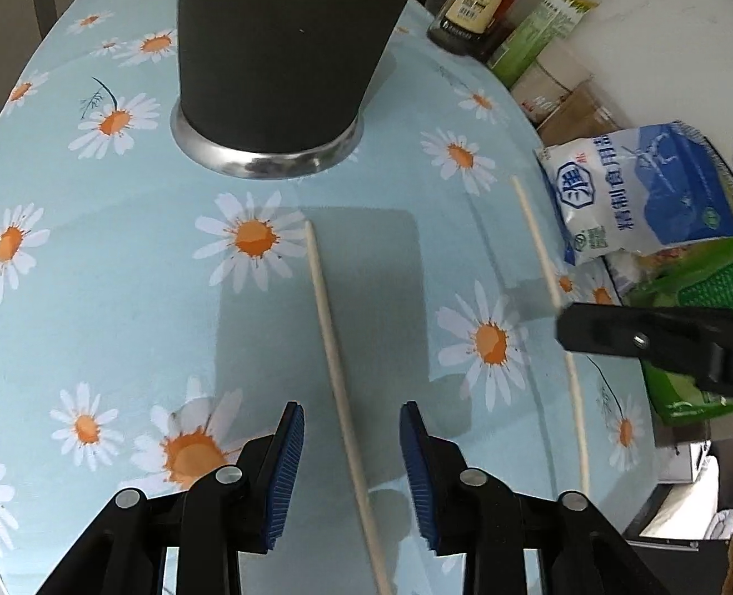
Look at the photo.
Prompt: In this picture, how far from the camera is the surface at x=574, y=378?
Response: Somewhere near 19.2 cm.

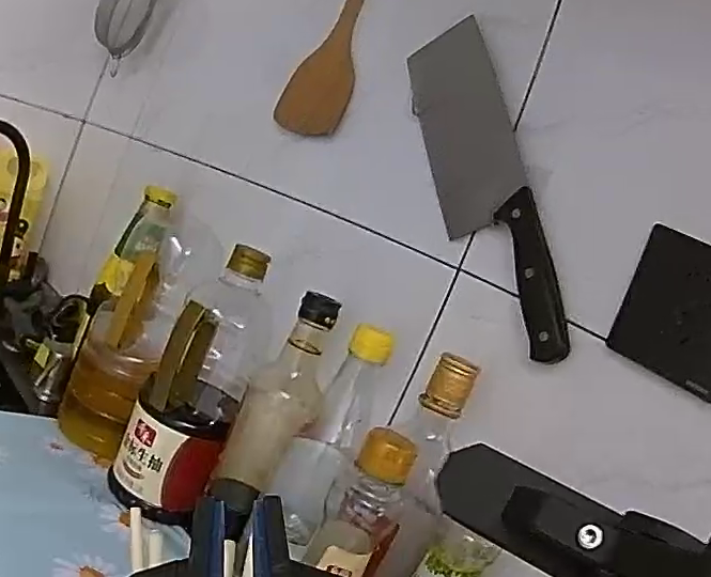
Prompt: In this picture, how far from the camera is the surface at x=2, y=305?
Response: Somewhere near 87.9 cm.

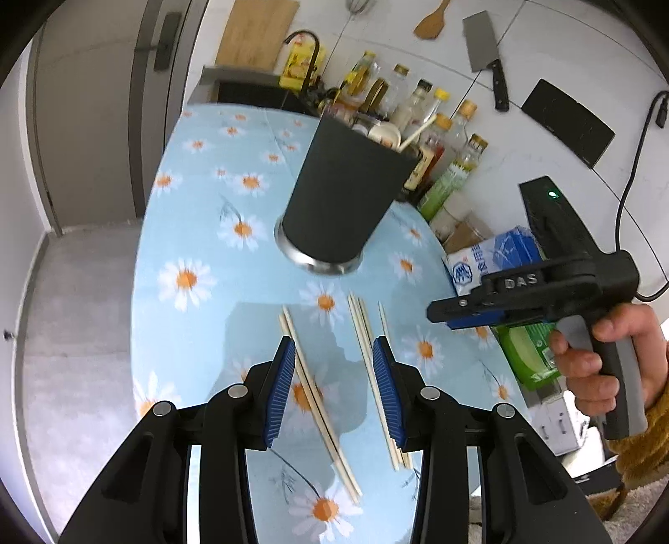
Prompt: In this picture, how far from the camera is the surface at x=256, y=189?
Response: Somewhere near 35.3 cm.

